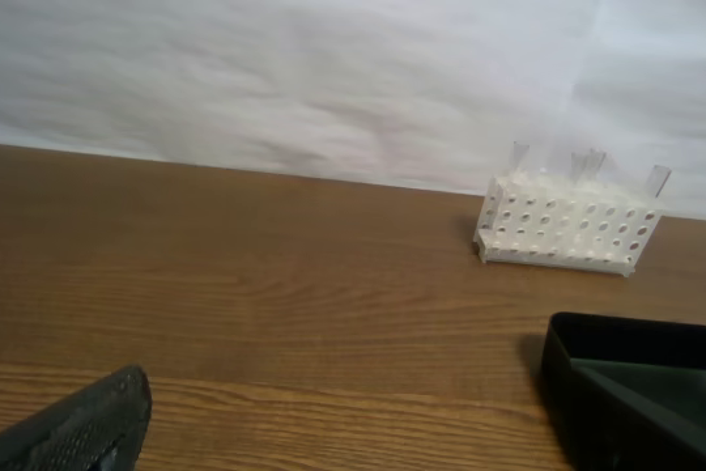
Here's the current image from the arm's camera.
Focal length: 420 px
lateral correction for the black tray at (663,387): Right
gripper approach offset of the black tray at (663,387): 7.3 inches
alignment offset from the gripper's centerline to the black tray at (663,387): 9.7 inches right / 7.3 inches down
